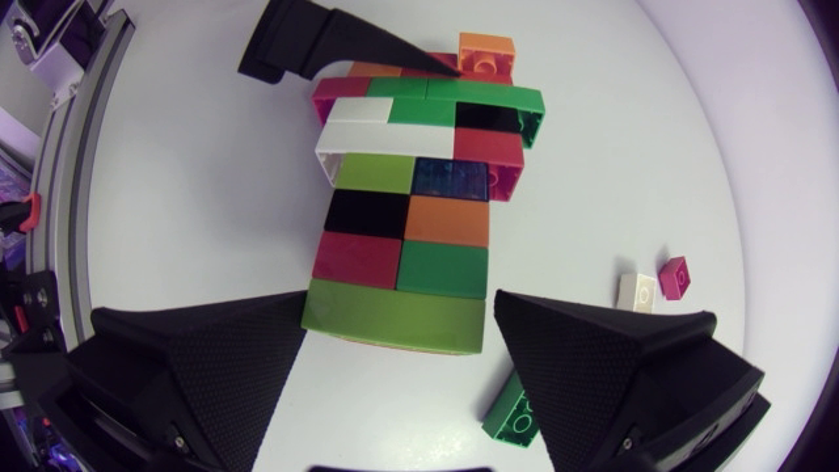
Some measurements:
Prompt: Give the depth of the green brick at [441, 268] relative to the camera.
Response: Roughly 10.3 centimeters.

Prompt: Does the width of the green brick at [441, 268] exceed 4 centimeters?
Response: Nope

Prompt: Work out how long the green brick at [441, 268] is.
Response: I'd guess 3.1 centimeters.

